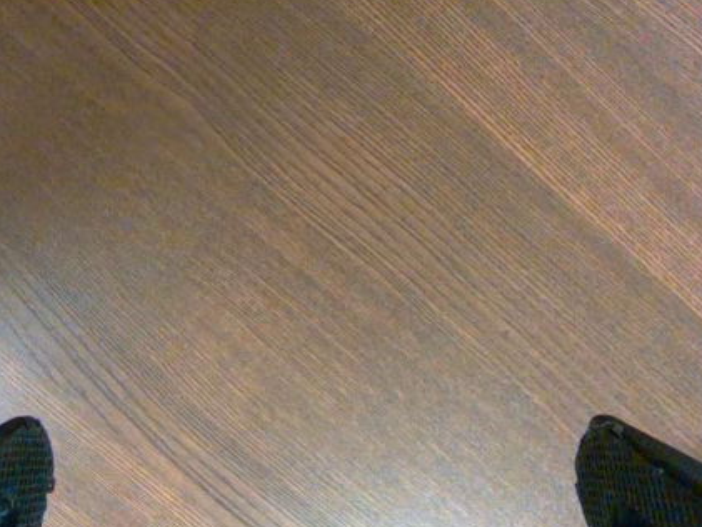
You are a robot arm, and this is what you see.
Between the spot at 307,301 and the spot at 19,456, which is nearer the lens?
spot at 19,456
distance camera the spot at 162,469
Answer in cm.
31.8
the camera and the spot at 242,49 less than 10 centimeters apart? (Y/N)
N
Is it more than 38 centimeters from the camera to the spot at 52,234? (Y/N)
N
Looking at this photo, what's the depth of the spot at 220,205 (cm)?
31.2
